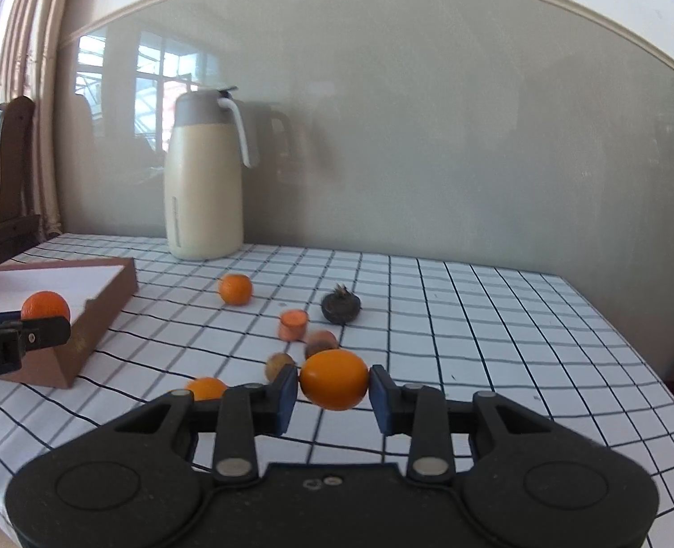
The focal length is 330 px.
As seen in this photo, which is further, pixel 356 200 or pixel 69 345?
pixel 356 200

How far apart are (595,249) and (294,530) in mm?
721

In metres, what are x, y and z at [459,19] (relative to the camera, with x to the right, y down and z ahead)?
(0.215, -0.451, 0.430)

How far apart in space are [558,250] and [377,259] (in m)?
0.360

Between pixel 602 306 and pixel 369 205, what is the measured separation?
1.819ft

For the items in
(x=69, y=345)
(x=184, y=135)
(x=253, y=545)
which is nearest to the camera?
(x=253, y=545)

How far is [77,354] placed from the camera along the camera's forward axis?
0.230m

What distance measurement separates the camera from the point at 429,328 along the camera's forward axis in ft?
1.151

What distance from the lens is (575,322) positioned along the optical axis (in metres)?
0.367

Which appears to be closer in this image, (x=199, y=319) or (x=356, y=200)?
(x=199, y=319)

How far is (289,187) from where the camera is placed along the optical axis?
23.02 inches

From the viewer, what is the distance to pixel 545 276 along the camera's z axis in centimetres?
52.0

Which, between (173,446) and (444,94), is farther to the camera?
(444,94)

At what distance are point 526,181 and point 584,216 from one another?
14.8 cm

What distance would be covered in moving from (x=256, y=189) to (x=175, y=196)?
166 mm

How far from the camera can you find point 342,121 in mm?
532

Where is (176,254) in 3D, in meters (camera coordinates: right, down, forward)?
(-0.265, -0.034, 0.505)

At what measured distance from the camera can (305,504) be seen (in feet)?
0.150

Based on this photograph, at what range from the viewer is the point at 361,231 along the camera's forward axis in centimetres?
59.2

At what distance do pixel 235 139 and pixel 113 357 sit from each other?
1.213 ft

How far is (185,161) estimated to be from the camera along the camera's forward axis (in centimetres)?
45.1

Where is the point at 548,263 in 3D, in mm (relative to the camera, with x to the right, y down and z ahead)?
(408, -25, 553)

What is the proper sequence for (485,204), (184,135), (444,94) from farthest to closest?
(485,204)
(444,94)
(184,135)
